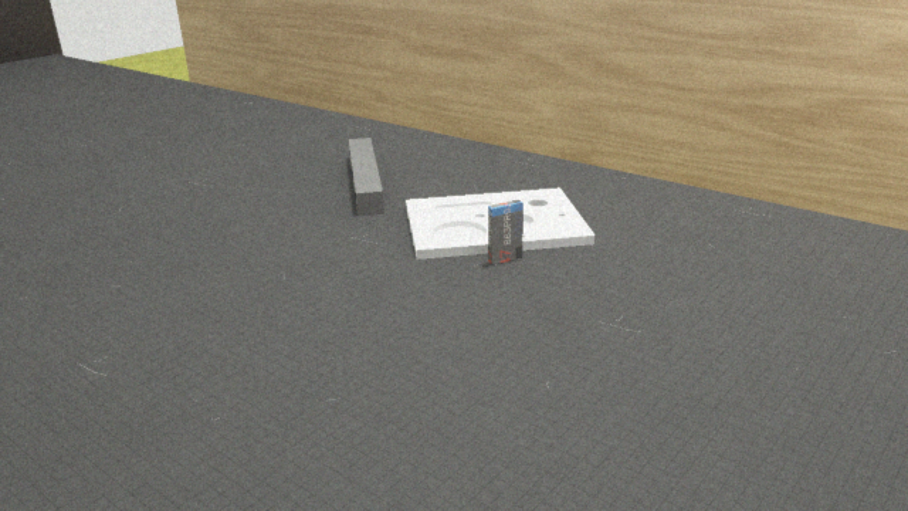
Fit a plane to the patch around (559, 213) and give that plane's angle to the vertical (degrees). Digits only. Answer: 89
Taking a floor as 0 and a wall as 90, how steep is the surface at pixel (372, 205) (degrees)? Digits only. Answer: 90
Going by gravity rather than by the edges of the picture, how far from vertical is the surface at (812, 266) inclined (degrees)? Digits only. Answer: 90
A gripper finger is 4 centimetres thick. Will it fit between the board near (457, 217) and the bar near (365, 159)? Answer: No.
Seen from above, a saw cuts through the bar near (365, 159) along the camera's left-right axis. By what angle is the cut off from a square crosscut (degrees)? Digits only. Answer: 8
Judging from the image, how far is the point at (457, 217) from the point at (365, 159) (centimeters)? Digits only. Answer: 17
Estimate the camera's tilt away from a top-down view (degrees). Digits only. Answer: 65
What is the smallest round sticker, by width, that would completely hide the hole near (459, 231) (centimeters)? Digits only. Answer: 5
